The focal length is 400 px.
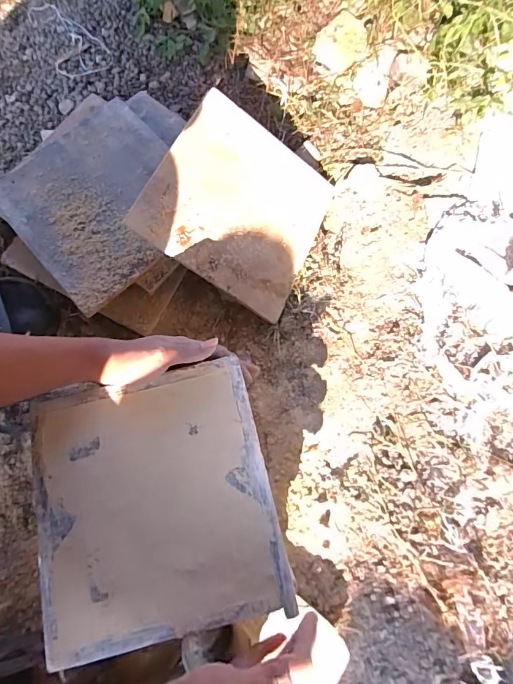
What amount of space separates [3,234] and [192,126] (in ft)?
1.079

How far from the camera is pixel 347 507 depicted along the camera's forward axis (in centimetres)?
56.1

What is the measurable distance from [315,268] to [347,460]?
0.870ft

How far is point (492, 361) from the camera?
1.960 feet

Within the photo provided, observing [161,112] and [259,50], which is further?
[259,50]

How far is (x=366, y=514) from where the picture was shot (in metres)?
0.563

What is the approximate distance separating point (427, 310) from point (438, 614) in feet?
1.169

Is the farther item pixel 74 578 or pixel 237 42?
pixel 237 42

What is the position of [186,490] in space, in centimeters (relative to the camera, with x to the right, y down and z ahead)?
(-7.1, 13.8, 42.3)

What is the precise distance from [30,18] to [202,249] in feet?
1.928

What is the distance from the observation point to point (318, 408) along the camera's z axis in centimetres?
57.8

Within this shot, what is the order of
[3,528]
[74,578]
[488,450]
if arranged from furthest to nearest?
[488,450] > [3,528] > [74,578]

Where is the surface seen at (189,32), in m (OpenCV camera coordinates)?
(-0.120, -0.562, 0.621)

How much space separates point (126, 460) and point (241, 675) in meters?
0.187

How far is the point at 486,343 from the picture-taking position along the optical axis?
60.1 centimetres

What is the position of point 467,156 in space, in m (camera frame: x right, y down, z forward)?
(0.345, -0.311, 0.644)

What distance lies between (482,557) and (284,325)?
356 mm

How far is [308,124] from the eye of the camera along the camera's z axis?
0.624m

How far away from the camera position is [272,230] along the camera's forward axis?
0.568 metres

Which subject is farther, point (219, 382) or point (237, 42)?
point (237, 42)

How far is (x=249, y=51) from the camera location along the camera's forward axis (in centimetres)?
61.6

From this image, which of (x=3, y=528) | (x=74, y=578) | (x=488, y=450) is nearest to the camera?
(x=74, y=578)

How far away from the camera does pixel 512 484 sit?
1.892 feet
